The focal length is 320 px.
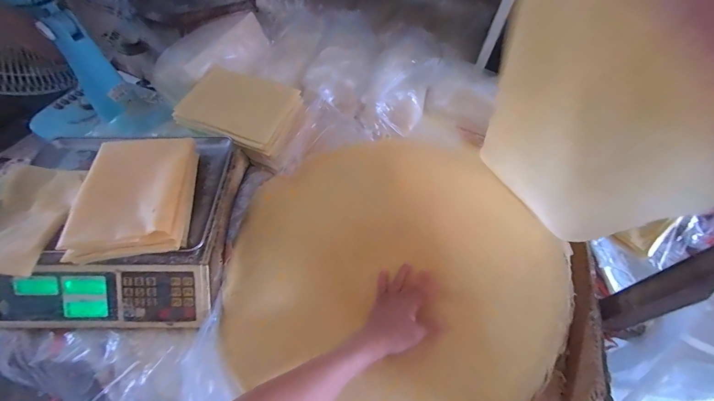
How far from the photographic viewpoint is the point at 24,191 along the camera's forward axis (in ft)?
1.670

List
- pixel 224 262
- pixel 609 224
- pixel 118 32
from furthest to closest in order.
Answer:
pixel 118 32, pixel 224 262, pixel 609 224

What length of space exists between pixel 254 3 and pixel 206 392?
3.101ft

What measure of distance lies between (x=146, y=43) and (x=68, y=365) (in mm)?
722

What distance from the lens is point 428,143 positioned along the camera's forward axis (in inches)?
25.80

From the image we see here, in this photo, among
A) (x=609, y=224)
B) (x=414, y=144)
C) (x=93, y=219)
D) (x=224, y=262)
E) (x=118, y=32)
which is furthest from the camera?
(x=118, y=32)

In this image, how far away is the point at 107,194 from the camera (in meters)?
0.459

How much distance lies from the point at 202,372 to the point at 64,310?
235 millimetres

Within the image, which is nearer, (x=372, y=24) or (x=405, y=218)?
(x=405, y=218)

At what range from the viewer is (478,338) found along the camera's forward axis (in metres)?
0.488

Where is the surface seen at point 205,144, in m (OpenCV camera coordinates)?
(-0.277, -0.103, 0.579)

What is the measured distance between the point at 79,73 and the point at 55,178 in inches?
11.52

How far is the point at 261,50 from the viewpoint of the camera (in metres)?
0.762

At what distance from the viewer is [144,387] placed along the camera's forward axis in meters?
0.448

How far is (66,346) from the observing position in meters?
0.476

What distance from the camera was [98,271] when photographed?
471 mm

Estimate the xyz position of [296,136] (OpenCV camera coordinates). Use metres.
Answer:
(-0.124, -0.132, 0.647)

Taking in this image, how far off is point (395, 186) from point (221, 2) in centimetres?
64.2

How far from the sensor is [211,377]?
44.9cm

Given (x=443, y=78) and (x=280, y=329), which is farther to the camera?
(x=443, y=78)

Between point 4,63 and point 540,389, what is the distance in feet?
3.469

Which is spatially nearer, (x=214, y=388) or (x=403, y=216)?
(x=214, y=388)

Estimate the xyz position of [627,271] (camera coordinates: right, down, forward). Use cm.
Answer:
(45.9, 12.0, 53.5)
